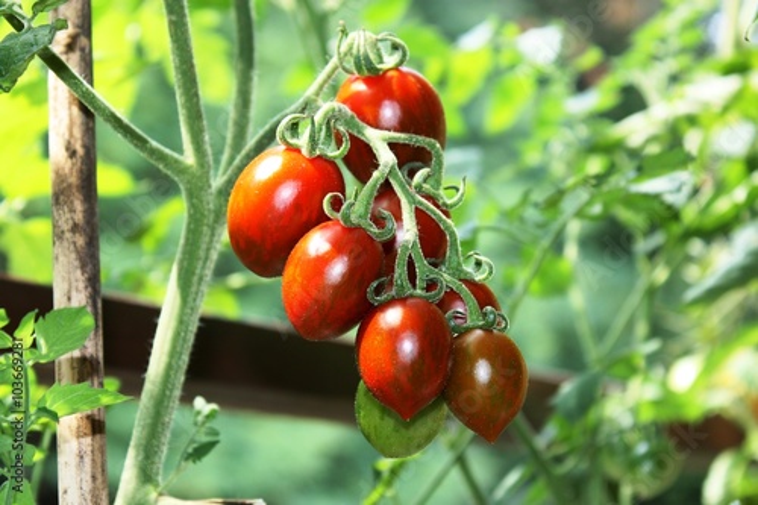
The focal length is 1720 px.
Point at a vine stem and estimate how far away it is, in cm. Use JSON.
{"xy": [193, 260], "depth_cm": 69.5}
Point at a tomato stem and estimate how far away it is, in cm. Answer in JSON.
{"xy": [411, 199], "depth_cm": 62.9}
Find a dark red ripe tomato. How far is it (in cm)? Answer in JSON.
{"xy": [278, 207], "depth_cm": 64.3}
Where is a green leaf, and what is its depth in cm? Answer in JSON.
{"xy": [78, 398], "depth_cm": 63.0}
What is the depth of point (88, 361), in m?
0.678
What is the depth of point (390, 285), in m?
0.655
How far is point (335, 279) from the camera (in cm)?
62.5
